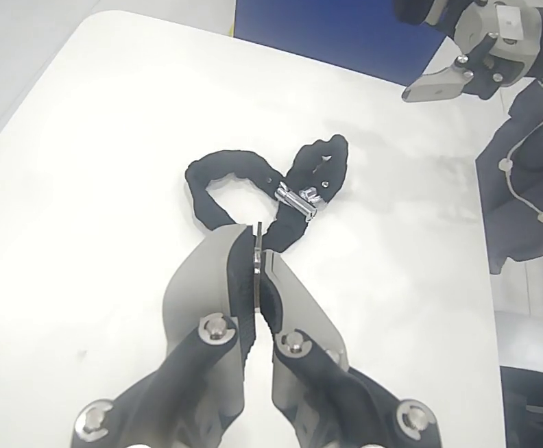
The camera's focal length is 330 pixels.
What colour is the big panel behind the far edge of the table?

Dark blue

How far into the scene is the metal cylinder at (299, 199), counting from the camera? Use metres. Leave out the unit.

0.362

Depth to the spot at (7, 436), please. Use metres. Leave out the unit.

0.228

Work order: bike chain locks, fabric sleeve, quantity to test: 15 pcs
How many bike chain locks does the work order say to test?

The work order says to test 15 pcs.

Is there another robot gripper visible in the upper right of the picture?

Yes, part of another robot gripper is visible in the upper right.

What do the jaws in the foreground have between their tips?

A thin, flat metal piece

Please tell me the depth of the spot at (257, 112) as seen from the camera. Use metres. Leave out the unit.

0.453

